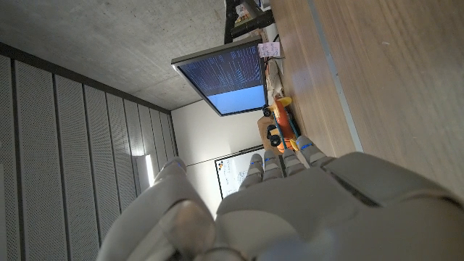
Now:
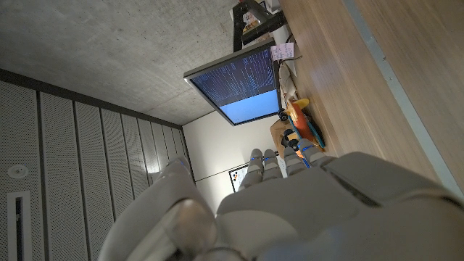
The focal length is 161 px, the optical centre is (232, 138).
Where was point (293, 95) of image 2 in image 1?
[279, 92]
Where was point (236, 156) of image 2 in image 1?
[223, 146]
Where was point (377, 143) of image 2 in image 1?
[332, 146]
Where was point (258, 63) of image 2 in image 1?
[246, 58]
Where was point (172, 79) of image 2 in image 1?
[162, 62]
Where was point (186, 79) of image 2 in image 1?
[174, 65]
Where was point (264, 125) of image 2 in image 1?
[252, 118]
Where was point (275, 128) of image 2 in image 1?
[262, 122]
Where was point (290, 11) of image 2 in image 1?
[277, 12]
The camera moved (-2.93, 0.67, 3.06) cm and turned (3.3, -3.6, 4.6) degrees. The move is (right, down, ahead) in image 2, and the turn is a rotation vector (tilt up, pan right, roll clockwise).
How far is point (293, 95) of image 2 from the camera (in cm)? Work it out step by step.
Same point in image 1: (279, 92)
Lens distortion: small
With the camera's turn undone = (279, 92) rotated by (-3.3, 3.6, -4.6) degrees = (286, 97)
Parallax in x = 286 - 293 = -7 px, too small to triangulate
Estimated depth ≈ 95.0 cm
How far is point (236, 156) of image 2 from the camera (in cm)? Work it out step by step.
Same point in image 1: (223, 146)
Lens distortion: small
With the camera's turn undone = (223, 146) rotated by (-3.3, 3.6, -4.6) degrees = (234, 156)
Parallax in x = 234 - 236 = -2 px, too small to triangulate
Estimated depth ≈ 228.8 cm
